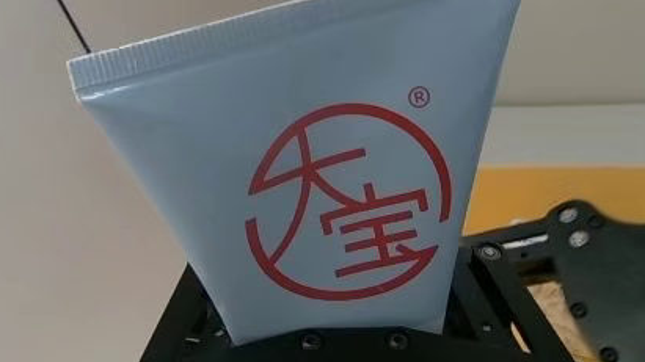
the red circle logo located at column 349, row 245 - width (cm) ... 3.3
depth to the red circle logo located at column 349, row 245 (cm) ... 11.0
